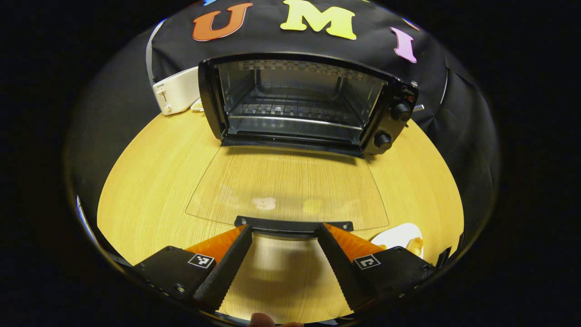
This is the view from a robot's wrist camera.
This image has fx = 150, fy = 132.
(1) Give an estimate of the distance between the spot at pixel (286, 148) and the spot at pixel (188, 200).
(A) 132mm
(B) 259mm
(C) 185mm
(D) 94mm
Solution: C
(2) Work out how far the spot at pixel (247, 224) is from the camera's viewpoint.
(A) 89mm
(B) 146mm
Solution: B
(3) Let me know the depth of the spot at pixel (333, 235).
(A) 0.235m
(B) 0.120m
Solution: B
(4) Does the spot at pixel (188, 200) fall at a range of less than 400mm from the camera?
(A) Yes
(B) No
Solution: A
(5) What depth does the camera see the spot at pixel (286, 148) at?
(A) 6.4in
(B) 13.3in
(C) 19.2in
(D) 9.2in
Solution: D
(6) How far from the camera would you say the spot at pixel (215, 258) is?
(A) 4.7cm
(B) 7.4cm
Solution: B
